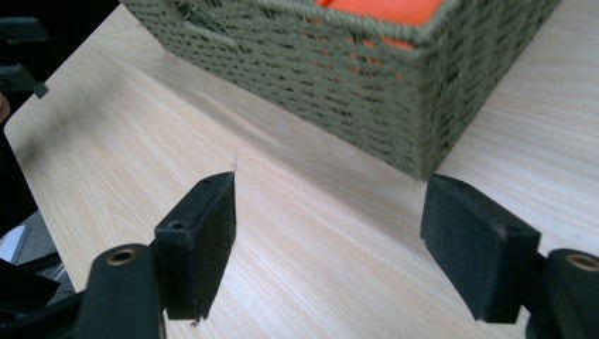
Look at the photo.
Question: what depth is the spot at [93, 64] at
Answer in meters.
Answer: Approximately 0.478 m.

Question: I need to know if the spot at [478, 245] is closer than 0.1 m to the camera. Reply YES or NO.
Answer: YES

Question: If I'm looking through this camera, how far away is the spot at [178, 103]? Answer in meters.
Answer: Approximately 0.347 m.

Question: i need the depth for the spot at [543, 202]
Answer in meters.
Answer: Its depth is about 0.172 m.

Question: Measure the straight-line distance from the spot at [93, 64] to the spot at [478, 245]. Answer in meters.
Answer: I get 0.575 m.

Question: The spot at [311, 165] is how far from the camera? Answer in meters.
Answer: Roughly 0.243 m.

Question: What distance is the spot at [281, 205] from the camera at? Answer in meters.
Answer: Close to 0.238 m.

